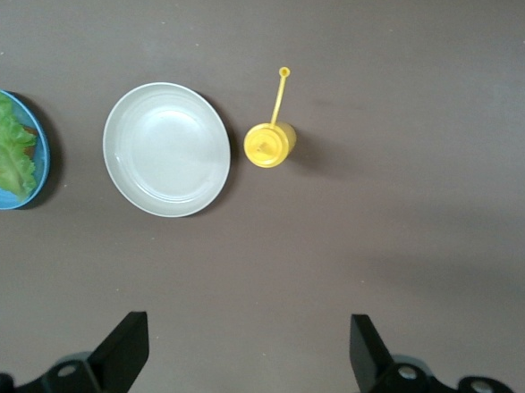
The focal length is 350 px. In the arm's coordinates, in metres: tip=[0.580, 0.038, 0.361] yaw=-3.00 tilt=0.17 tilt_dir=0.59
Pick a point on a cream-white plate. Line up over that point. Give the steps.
Cream-white plate: at (166, 141)
Going straight down, the gripper lands at: (302, 190)
Offset right in the image ≈ -0.206 m
Offset up in the image ≈ 0.074 m
Image right, in the arm's axes = (cos(yaw), sin(yaw)) = (cos(-3.00), sin(-3.00)) = (-0.990, -0.141)
Image up, in the arm's axes = (-sin(yaw), cos(yaw)) = (0.141, -0.990)
Move = offset right × image right + offset up × image up = -0.206 × (-0.990, -0.141) + 0.074 × (0.141, -0.990) = (0.214, -0.044) m
Target = tip + move = (0.580, 0.038) + (0.214, -0.044) = (0.794, -0.006) m
Distance to move = √(0.214² + (-0.044)²) = 0.218 m
Lined up already (within 0.02 m)? 0.218 ≥ 0.02, so no
